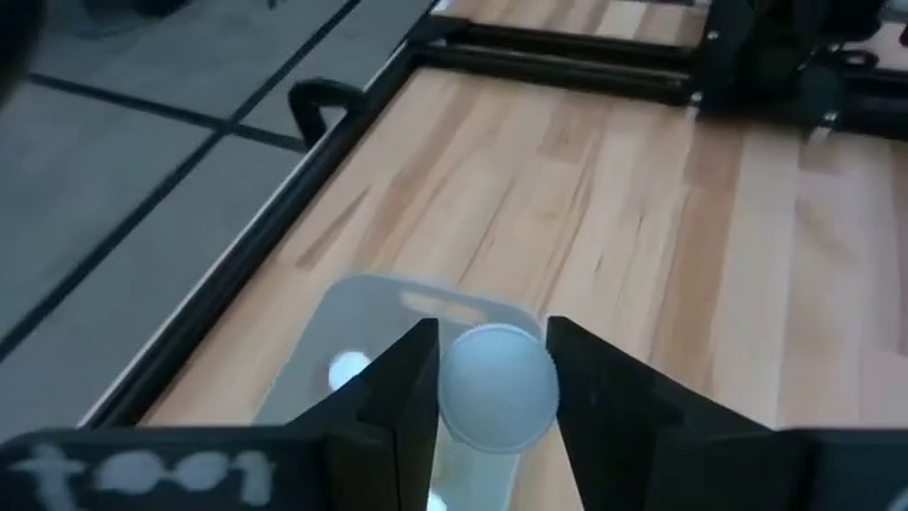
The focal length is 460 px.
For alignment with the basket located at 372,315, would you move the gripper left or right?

left

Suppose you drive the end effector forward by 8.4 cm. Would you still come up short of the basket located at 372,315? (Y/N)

Y

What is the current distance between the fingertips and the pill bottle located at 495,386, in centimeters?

1.7

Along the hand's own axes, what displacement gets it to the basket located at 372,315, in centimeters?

left by 7.2; down by 9.4; forward by 19.9

